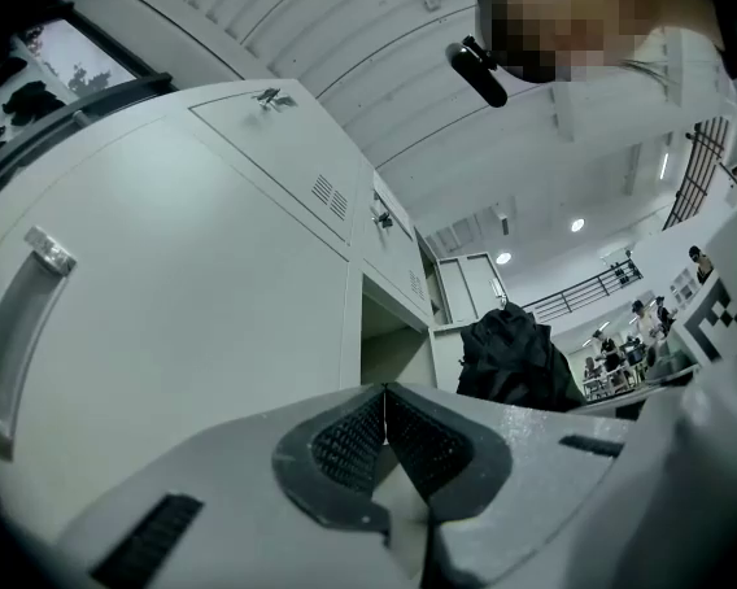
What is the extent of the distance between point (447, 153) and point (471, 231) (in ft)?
12.734

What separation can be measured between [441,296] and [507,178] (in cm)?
155.1

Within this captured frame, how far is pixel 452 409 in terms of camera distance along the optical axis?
2.66 inches

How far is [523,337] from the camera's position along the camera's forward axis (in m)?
0.175

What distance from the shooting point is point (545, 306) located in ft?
15.663

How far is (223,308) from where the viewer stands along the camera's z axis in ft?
0.381

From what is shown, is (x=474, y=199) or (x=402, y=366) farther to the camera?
(x=474, y=199)

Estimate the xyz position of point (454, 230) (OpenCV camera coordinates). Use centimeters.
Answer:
(218.5, -163.5, 455.0)

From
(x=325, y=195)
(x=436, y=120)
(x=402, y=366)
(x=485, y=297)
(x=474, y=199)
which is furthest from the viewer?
(x=474, y=199)

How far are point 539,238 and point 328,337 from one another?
264.64 inches

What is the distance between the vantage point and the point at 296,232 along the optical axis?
19.9 centimetres

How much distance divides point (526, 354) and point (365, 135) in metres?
1.721

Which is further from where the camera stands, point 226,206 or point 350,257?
point 350,257

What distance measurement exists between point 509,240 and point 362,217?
602.0 centimetres

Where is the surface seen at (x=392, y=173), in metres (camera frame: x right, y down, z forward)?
(0.201, -1.061, 1.527)

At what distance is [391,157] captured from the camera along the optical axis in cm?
141.2

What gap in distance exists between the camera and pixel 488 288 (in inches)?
29.09

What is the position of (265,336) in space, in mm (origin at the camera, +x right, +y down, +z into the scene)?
(-76, 31, 135)

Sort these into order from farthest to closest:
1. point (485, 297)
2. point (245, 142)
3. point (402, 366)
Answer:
point (485, 297) > point (402, 366) > point (245, 142)

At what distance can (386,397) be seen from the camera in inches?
3.90

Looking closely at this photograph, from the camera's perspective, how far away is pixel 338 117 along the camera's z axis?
45.37 inches

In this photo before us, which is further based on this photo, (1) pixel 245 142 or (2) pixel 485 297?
(2) pixel 485 297

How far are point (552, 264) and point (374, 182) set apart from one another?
7.345m
